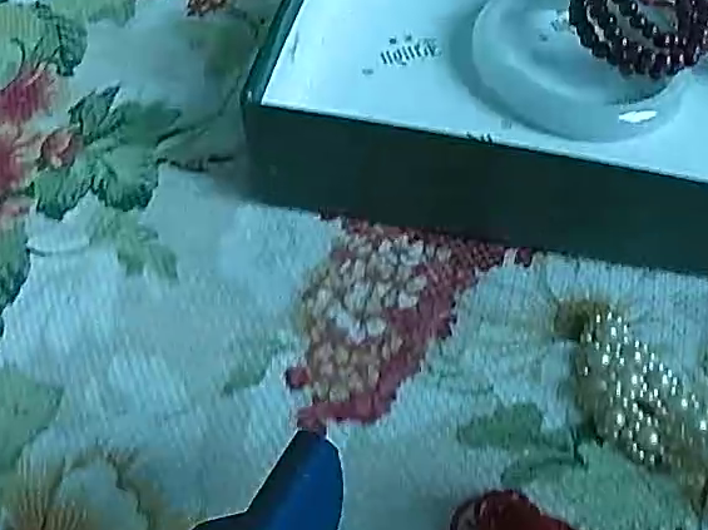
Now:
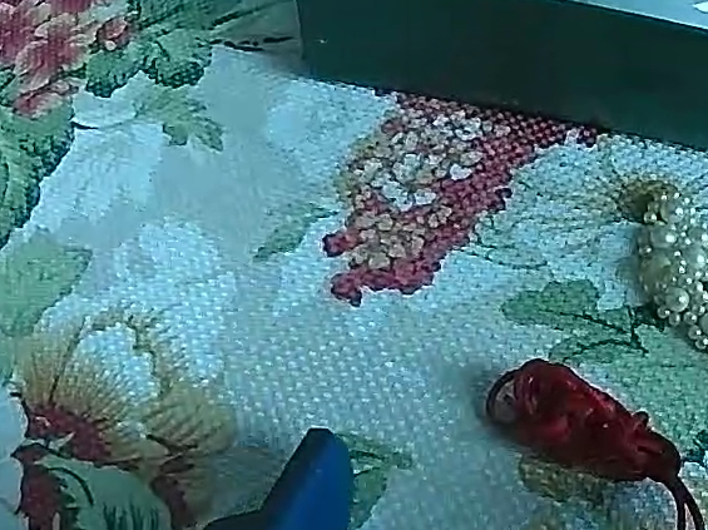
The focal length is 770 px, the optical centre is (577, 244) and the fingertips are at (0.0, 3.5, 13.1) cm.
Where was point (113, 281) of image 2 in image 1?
[88, 417]
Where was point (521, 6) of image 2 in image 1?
[463, 149]
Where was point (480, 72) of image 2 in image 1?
[422, 202]
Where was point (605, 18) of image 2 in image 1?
[540, 159]
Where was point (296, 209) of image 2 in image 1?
[255, 343]
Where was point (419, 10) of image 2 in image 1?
[364, 149]
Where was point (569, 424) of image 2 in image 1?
out of view
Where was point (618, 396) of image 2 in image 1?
[566, 511]
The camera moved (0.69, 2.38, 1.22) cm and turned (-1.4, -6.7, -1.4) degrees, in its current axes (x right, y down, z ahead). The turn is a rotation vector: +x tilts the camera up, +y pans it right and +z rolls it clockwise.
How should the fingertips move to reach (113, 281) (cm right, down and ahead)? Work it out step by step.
In image 1: (88, 417)
Lens distortion: too large to triangulate
Depth by eye ≈ 13.8 cm
Right of the camera ≈ -9.6 cm
Down from the camera ≈ 0.8 cm
Offset = (right, down, depth) - fingertips = (-9.6, 0.8, 13.8) - (0.0, 3.5, 13.1) = (-9.6, -2.7, 0.7) cm
If I closed now, would that point be between the fingertips? no
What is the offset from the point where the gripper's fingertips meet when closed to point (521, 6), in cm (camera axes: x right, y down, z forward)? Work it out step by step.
In image 1: (463, 149)
Lens distortion: small
With the camera's turn undone = (463, 149) rotated by (1.4, 6.7, 1.4) degrees = (556, 129)
Shift in y = 129 - 6 = 123 px
Pixels from centre = 129 - 244 = -115 px
Depth = (focal length * move down - pixels from centre * move ahead) / shift = (770 * 2.38 - (-115) * 1.22) / 123 = (1832.6 - (-140.3)) / 123 = 1972.9 / 123 = 16.0 cm
Right of the camera ≈ -1.2 cm
Down from the camera ≈ -5.1 cm
Offset = (right, down, depth) - fingertips = (-1.2, -5.1, 16.0) - (0.0, 3.5, 13.1) = (-1.2, -8.6, 2.9) cm
If I closed now, would that point be between the fingertips? no
